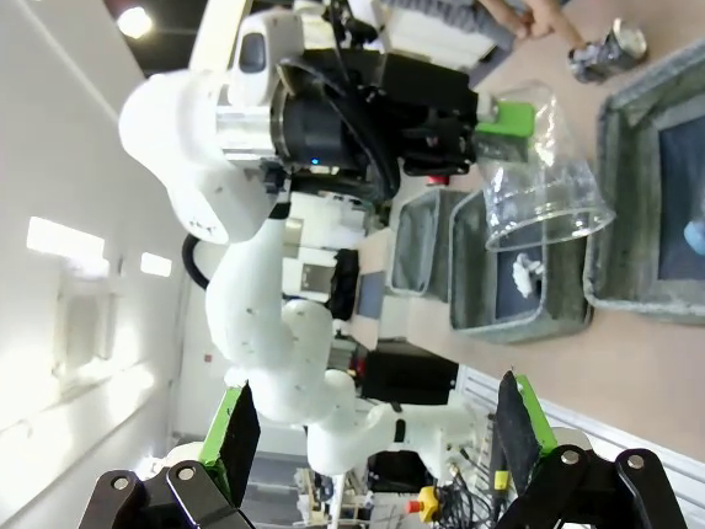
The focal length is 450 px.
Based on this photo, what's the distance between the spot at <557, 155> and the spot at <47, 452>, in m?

roughly 3.125 m

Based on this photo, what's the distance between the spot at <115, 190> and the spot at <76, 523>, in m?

roughly 2.756 m

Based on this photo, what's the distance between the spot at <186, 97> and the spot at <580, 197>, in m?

roughly 0.311 m

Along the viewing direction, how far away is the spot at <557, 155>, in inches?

Approximately 10.5 in.

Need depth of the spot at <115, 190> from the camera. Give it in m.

3.454 m.

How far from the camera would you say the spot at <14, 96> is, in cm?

About 175.4 cm.

